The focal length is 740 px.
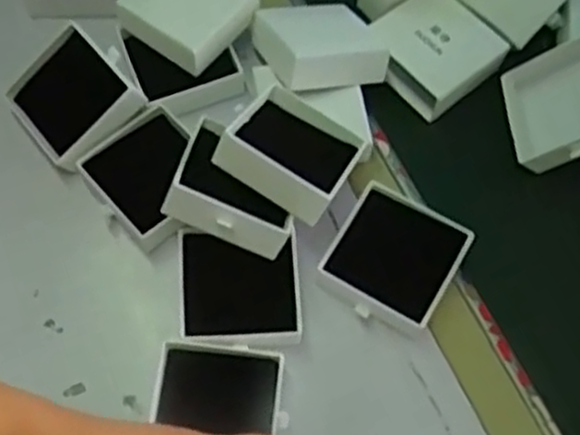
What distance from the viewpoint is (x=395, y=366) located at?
1.841 ft

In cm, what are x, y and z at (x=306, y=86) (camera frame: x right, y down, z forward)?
(1.4, -11.0, 61.6)

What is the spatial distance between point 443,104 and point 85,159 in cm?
30.9

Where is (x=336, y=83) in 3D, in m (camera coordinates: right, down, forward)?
(0.039, -0.114, 0.625)

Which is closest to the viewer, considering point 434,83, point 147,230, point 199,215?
point 199,215

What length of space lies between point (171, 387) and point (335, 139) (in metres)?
0.230

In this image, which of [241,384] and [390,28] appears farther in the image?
[390,28]

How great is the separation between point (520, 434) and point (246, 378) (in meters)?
0.206

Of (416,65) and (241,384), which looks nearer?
(241,384)

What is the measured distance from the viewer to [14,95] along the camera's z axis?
629 mm

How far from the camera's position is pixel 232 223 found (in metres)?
0.514

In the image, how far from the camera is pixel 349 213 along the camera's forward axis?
1.889ft

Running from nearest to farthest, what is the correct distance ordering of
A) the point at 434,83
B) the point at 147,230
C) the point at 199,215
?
the point at 199,215
the point at 147,230
the point at 434,83

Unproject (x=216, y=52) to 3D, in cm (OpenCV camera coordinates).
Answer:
(-6.3, -14.2, 62.9)

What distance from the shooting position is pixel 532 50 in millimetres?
673

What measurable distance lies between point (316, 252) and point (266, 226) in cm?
6.4

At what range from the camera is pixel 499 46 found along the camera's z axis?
2.149ft

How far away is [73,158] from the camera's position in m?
0.595

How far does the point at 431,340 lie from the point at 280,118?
0.682 feet

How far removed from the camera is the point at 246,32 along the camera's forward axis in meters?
0.680

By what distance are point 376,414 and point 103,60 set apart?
357mm

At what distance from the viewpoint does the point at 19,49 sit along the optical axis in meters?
0.671

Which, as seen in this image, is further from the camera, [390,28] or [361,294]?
[390,28]
